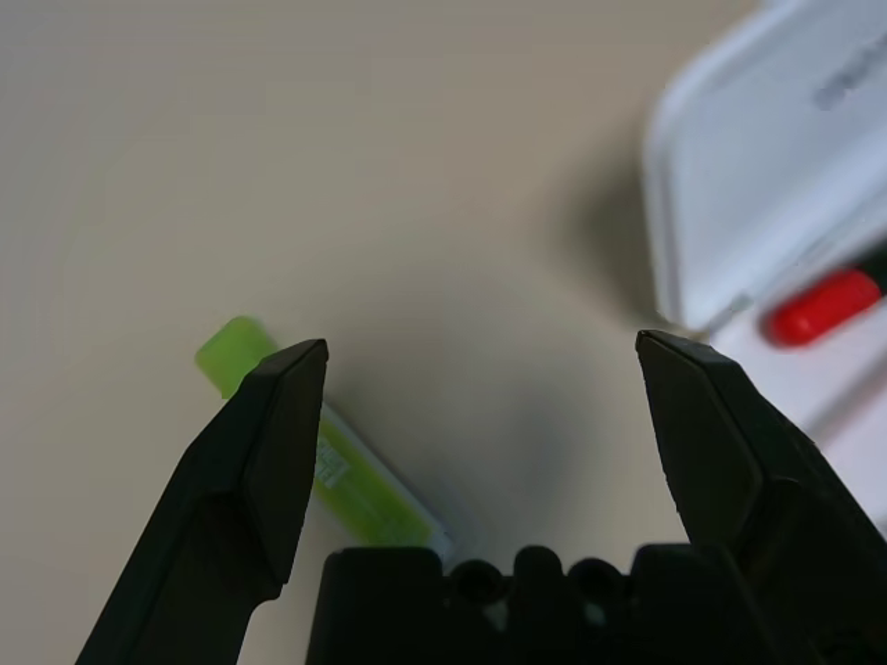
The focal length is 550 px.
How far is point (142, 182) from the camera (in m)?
0.22
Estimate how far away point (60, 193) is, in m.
0.22
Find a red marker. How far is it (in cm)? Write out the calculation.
Position in the image: (851, 290)
Opposite edges: (821, 280), (844, 321)
Apparent span = sqrt((844 - 821)^2 + (321 - 280)^2) = 47 px
Actual span: about 1.6 cm
Depth = focal length * actual span / apparent span = 550 * 1.6 / 47 = 18.7 cm
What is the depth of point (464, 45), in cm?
23.5
